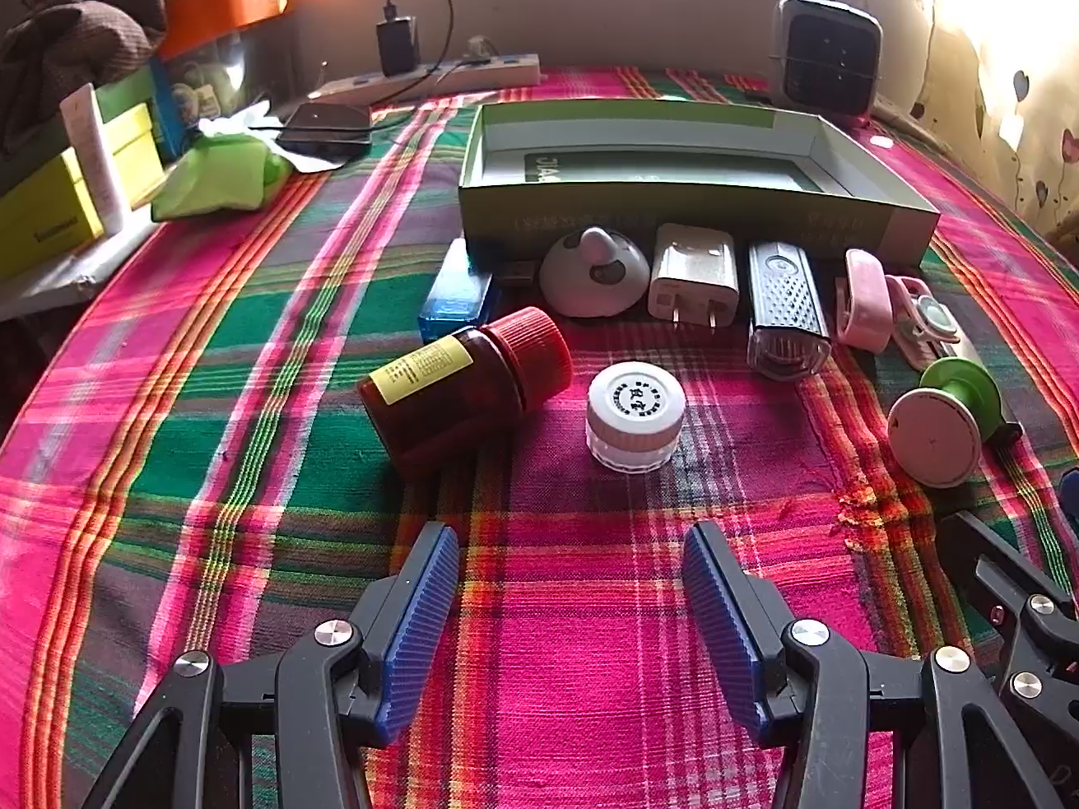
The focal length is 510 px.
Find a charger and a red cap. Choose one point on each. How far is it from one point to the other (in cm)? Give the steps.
Charger: at (695, 281), depth ≈ 17.1 cm
Red cap: at (536, 351), depth ≈ 13.6 cm
Gap in the image plane ≈ 6.1 cm
Depth gap = 17.1 − 13.6 = 3.5 cm
Distance = √(gap in the image plane² + depth gap²) = √(6.1² + 3.5²) = 7.0 cm
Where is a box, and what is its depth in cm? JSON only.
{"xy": [545, 169], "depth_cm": 27.7}
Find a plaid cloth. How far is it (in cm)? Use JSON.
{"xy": [193, 481], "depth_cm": 13.7}
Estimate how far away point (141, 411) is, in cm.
15.7
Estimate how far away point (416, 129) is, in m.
0.356
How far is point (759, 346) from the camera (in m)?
0.155
